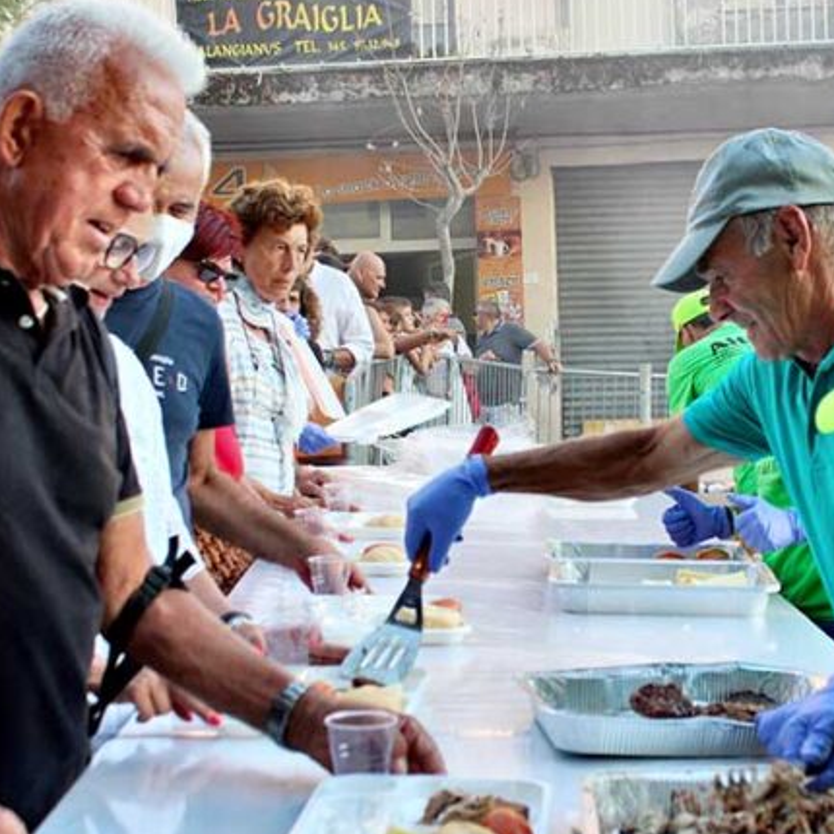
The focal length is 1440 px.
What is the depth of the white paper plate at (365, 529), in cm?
475.4
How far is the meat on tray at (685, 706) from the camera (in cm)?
238.3
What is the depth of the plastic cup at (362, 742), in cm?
208.0
